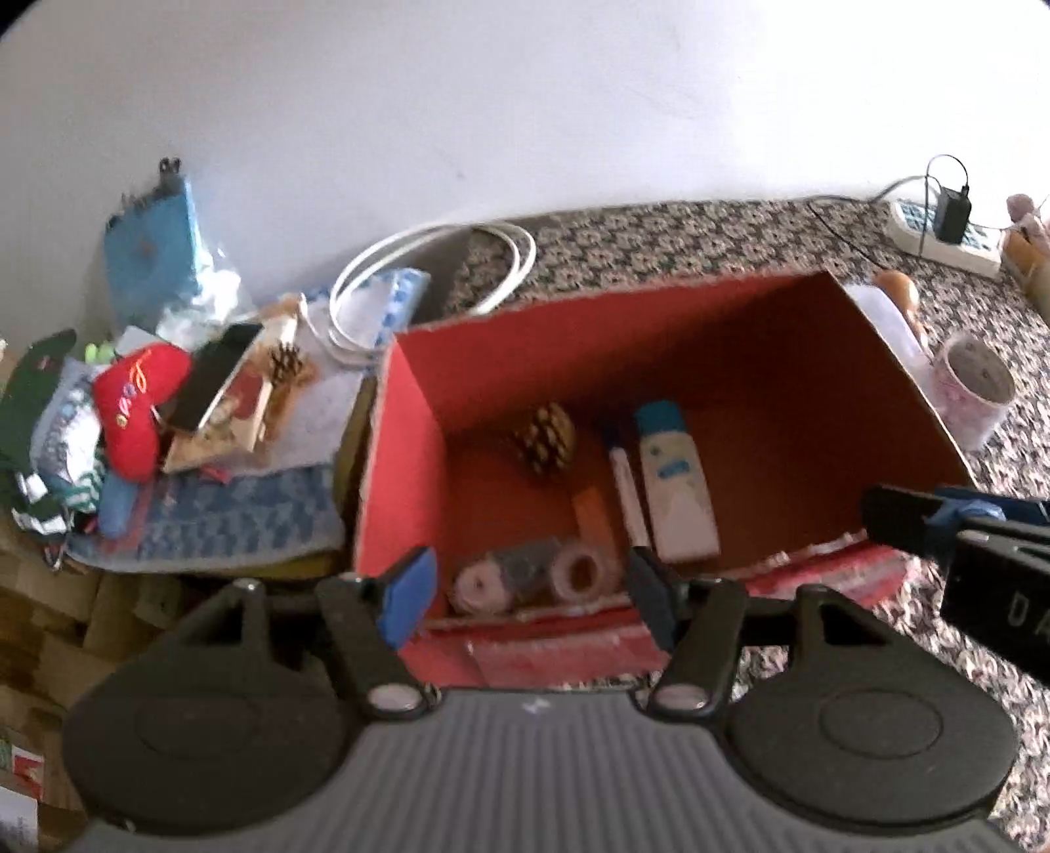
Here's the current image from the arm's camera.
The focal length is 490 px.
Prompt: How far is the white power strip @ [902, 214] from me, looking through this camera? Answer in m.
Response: It's roughly 0.447 m from the lens.

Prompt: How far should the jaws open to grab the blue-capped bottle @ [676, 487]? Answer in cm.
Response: Roughly 4.0 cm.

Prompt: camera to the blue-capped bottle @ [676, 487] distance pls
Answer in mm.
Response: 305 mm or so.

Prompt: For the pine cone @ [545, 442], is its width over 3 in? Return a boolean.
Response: False

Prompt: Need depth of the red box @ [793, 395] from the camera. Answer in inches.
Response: Roughly 13.3 in.

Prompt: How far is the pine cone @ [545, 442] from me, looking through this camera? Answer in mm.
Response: It's about 315 mm away.

